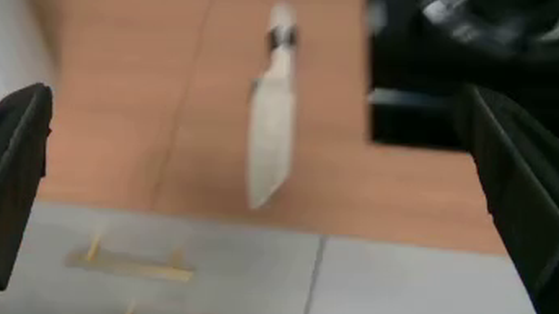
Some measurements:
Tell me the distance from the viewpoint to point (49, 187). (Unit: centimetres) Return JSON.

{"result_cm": 45.6}

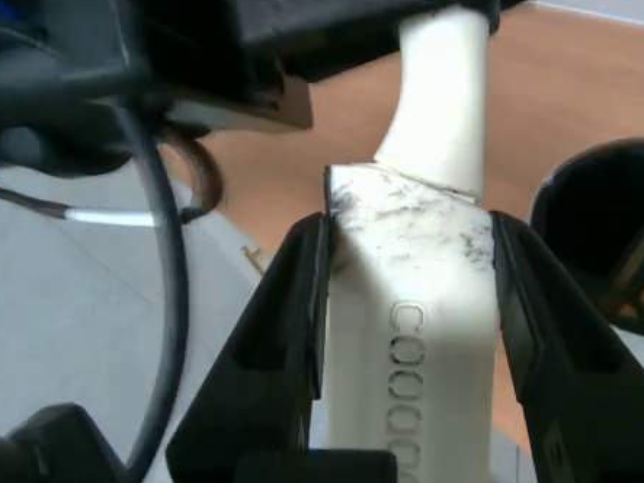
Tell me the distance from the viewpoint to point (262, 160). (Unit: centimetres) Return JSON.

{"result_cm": 74.4}

